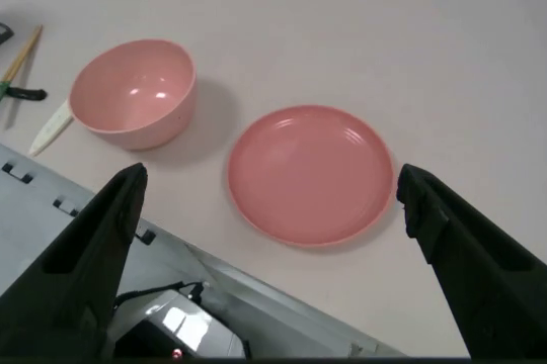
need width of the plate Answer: 16.6 centimeters
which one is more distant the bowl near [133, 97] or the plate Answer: the bowl
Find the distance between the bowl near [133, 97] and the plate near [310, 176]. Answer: 24.8 centimeters
